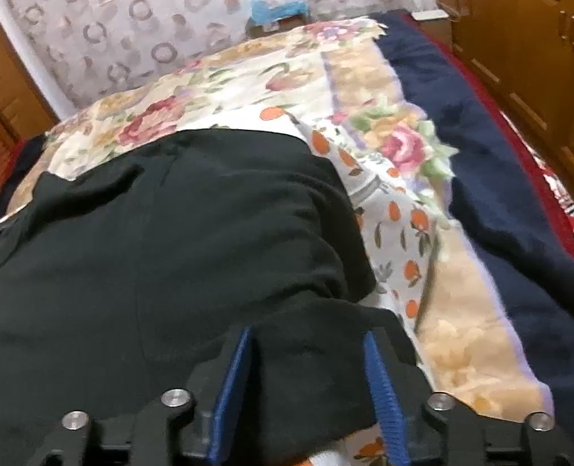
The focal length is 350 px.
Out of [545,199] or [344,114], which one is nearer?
[545,199]

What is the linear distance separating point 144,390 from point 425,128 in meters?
0.610

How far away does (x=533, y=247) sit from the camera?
0.361 metres

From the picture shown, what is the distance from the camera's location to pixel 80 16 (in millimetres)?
1467

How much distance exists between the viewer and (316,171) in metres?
0.188

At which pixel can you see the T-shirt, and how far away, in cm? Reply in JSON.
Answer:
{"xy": [158, 254], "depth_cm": 16.5}

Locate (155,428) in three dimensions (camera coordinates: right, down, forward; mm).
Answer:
(-30, 43, 64)

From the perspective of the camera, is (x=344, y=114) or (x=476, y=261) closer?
(x=476, y=261)

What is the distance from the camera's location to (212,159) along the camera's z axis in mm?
199

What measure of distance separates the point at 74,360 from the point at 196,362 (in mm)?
76

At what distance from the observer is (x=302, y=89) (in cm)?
82.2

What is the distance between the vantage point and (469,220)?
43.8 centimetres

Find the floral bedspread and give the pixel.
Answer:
(434, 265)

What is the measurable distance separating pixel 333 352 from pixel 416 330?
0.289 metres

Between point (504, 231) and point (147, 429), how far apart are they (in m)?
0.462

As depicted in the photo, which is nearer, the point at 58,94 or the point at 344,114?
the point at 344,114

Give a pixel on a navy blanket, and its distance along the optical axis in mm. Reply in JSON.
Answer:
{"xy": [530, 231], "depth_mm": 382}

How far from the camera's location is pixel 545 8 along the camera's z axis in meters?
0.703

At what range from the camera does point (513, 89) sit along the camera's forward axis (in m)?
1.154

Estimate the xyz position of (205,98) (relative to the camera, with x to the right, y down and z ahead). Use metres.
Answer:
(-0.250, -0.407, 0.973)
